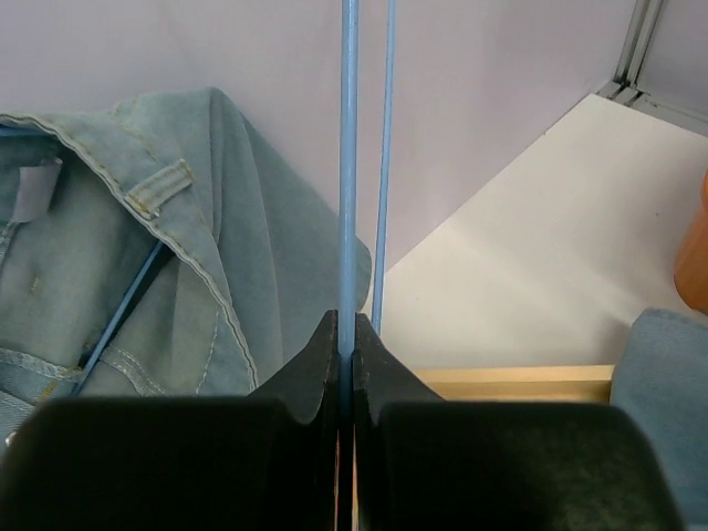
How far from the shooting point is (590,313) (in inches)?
20.78

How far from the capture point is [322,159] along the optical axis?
420 millimetres

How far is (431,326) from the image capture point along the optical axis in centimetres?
57.1

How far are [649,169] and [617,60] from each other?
0.232 metres

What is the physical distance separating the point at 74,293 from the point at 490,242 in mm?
522

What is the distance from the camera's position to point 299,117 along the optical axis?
0.374 meters

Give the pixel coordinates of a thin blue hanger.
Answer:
[349, 166]

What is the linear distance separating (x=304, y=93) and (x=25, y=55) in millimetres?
192

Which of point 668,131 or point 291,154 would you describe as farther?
point 668,131

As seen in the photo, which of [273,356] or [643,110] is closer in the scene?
[273,356]

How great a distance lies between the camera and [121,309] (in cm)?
24.6

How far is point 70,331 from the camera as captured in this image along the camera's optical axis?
0.216 metres

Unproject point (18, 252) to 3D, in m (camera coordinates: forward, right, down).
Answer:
(0.206, -0.163, -0.008)

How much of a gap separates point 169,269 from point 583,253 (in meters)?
0.516

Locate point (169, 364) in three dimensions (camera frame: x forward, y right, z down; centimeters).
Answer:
(25.7, -11.2, 5.7)

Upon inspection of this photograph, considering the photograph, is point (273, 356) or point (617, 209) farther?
point (617, 209)

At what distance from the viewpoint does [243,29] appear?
0.994ft

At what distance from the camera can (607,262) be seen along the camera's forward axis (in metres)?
0.556
